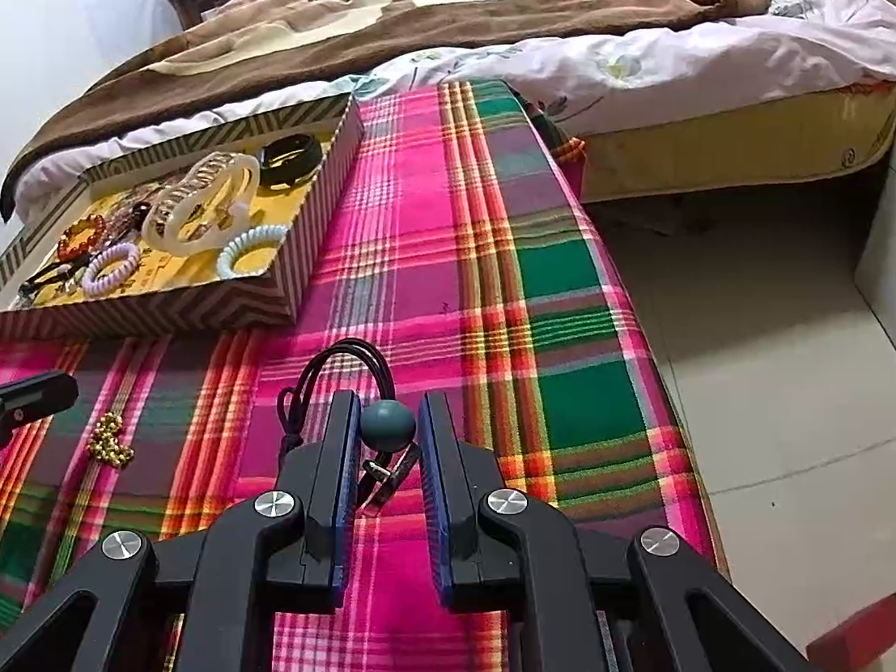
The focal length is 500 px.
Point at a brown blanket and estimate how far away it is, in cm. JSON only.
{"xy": [210, 61], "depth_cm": 96.6}
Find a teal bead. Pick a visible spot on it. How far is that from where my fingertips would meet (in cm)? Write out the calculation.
Where the fingertips would meet: pixel (388, 419), depth ~ 12.9 cm
Teal bead: pixel (385, 419), depth ~ 11.3 cm
Ahead = object depth - fingertip depth = 11.3 - 12.9 = -1.6 cm
Right of the fingertips ~ -0.1 cm
Down from the fingertips ~ -0.5 cm
Distance = sqrt(ahead**2 + right**2 + down**2) = sqrt((-1.6)**2 + (-0.1)**2 + (-0.5)**2) = 1.7 cm
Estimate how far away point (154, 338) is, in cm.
27.4
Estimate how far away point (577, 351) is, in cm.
19.4
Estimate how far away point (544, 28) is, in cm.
70.9
